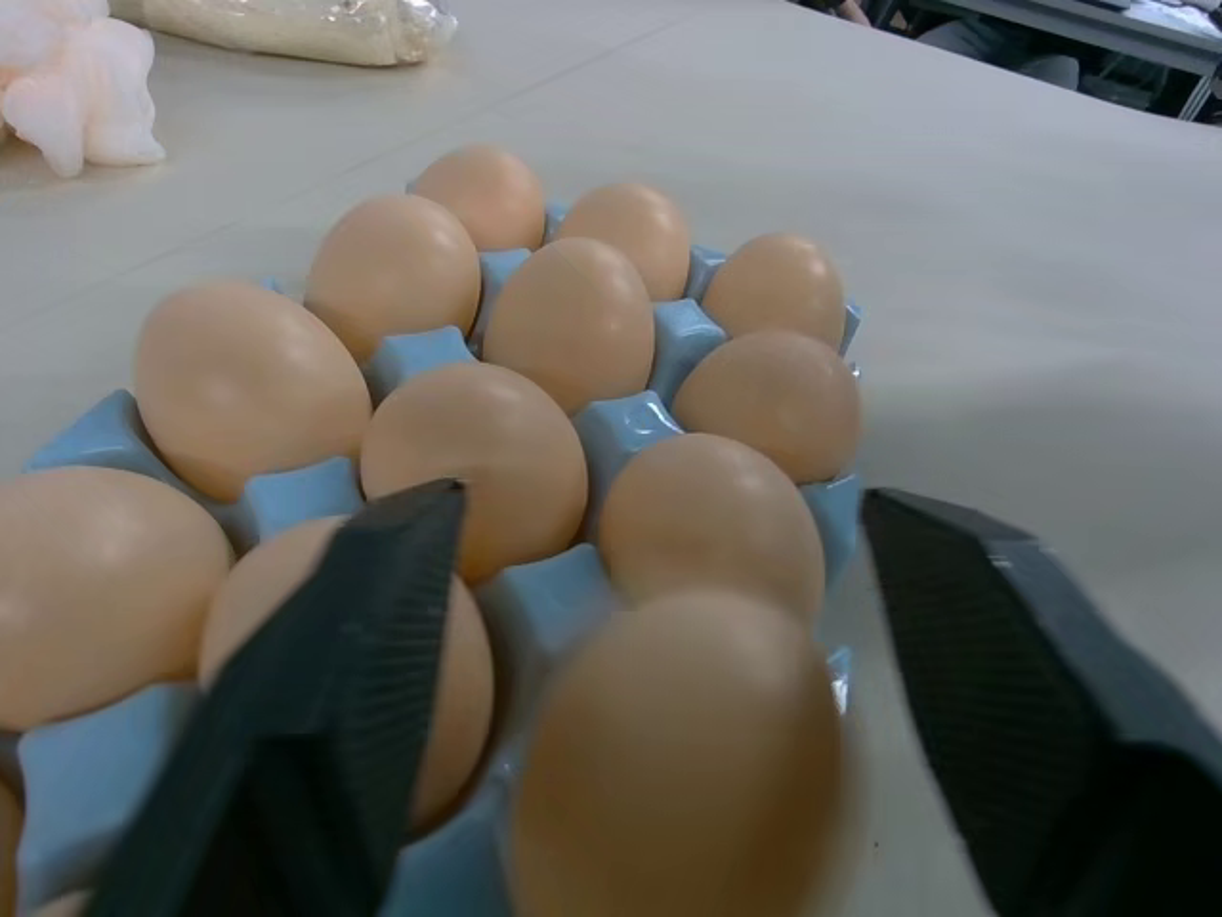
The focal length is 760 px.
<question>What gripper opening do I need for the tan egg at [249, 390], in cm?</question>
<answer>Maybe 3.6 cm.</answer>
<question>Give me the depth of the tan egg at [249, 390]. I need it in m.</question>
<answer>0.129 m, roughly.</answer>
